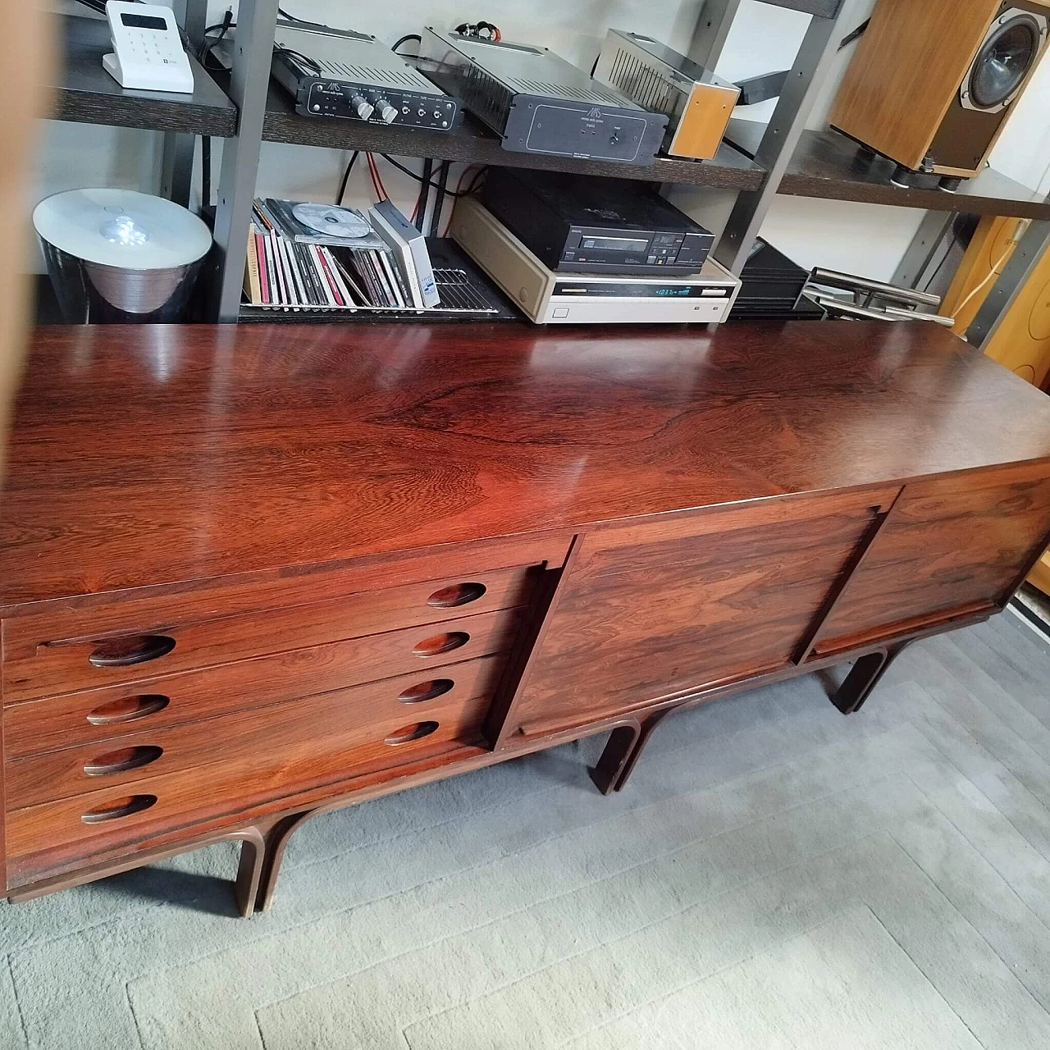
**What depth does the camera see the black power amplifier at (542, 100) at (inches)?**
78.1 in.

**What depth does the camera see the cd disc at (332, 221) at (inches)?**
85.8 in.

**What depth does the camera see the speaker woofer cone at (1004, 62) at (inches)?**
95.5 in.

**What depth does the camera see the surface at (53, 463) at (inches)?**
67.2 in.

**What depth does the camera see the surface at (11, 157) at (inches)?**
35.4 in.

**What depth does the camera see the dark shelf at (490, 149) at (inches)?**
79.9 in.

